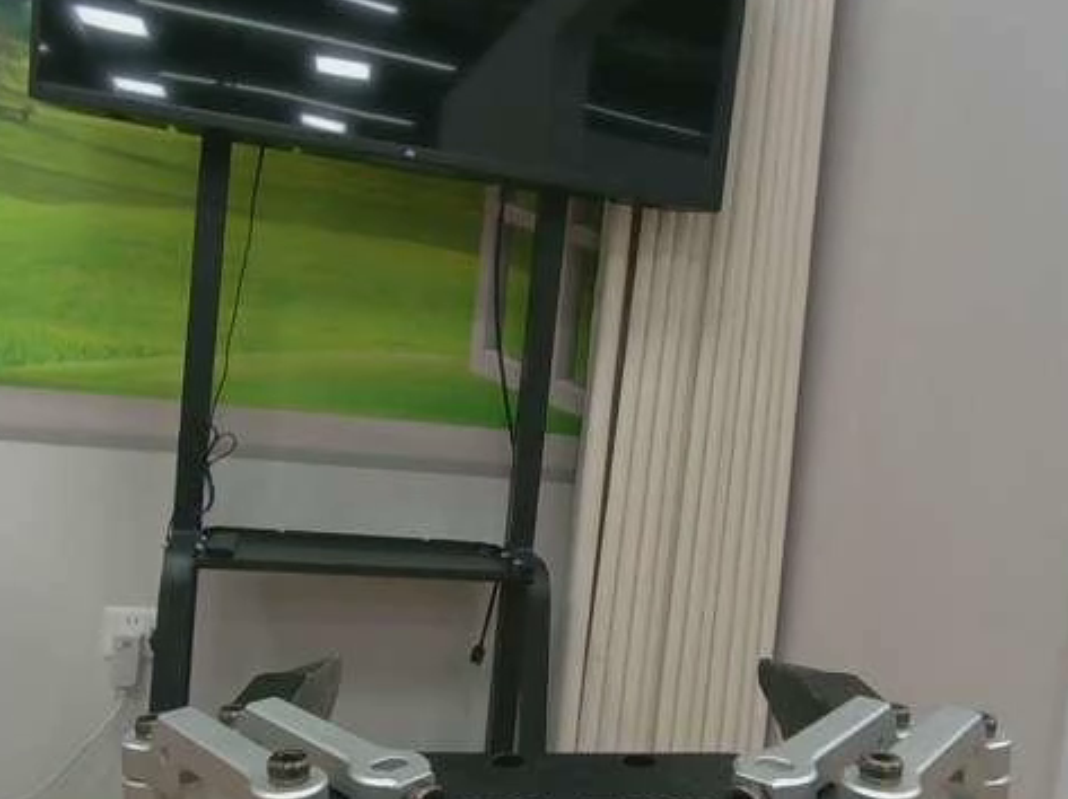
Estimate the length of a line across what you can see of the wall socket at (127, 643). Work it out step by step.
Actual size ≈ 13.0 cm
Opposite edges: (127, 608), (127, 689)
Size in the image = 689 − 608 = 81 px
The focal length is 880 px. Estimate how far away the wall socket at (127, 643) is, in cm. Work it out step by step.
Depth = focal length × actual size ÷ size in the image = 880 × 13.0 ÷ 81 = 141.2 cm
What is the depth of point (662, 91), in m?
1.293
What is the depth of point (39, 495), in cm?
137.5
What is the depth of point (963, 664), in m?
1.141
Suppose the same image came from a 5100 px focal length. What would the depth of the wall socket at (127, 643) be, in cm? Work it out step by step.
Depth = focal length × actual size ÷ size in the image = 5100 × 13.0 ÷ 81 = 818.5 cm
